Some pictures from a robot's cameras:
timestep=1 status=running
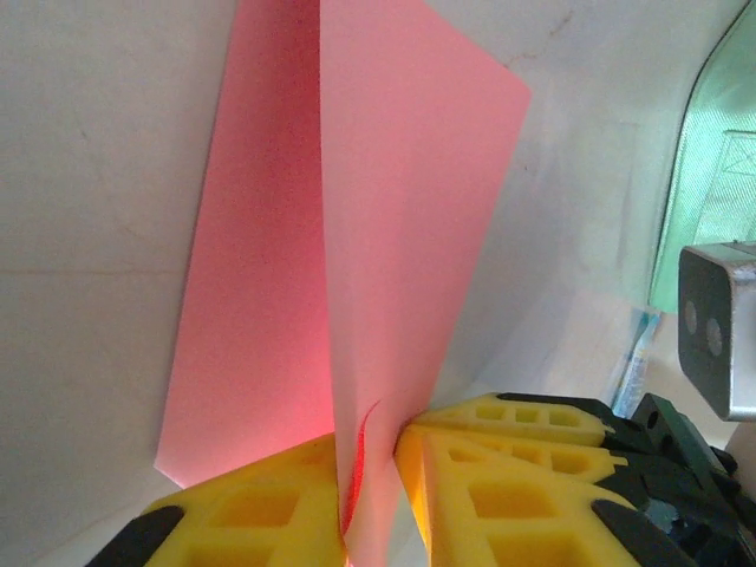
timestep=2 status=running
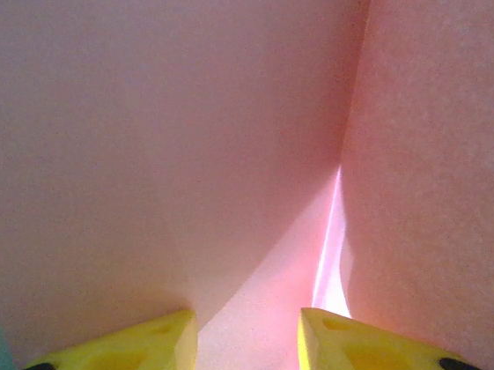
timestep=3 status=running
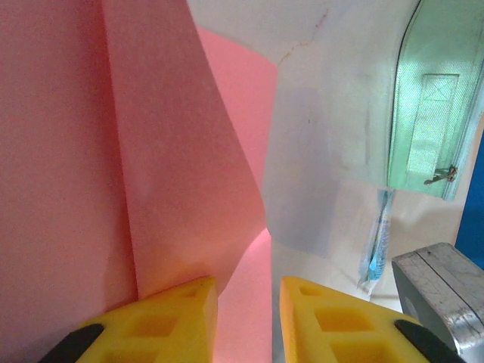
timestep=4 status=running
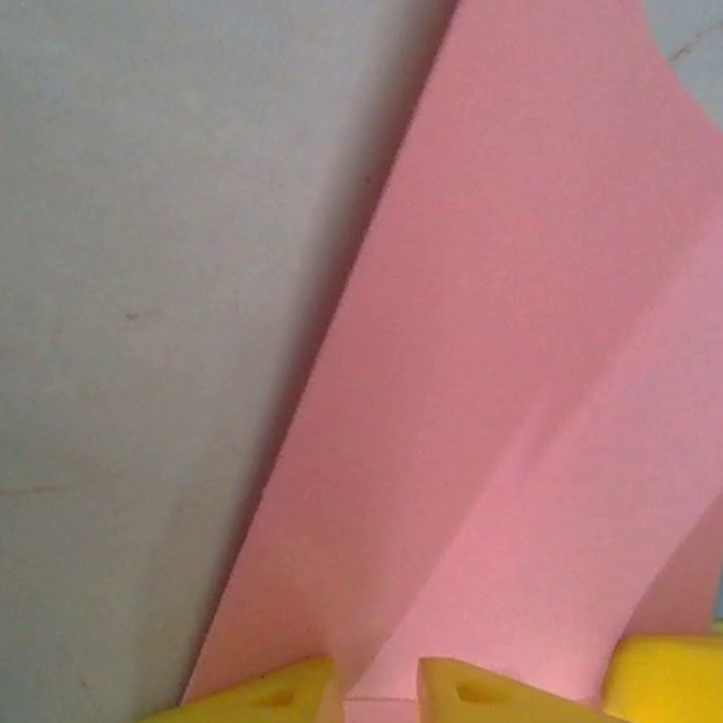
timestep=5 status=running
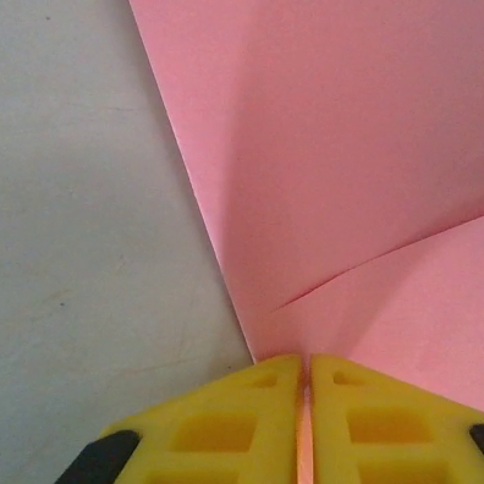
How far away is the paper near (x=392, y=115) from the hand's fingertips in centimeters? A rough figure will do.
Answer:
6 centimetres
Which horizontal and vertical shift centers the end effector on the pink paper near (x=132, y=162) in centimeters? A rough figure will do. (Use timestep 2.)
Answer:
2 centimetres left and 5 centimetres up
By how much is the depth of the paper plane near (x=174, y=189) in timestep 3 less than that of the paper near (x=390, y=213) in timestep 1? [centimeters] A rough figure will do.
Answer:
4 centimetres
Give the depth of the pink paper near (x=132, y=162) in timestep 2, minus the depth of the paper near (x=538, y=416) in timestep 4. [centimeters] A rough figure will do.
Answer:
-4 centimetres
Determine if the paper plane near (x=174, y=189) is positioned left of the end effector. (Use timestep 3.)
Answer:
Yes
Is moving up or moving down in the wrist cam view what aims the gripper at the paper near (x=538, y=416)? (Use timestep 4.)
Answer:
Up
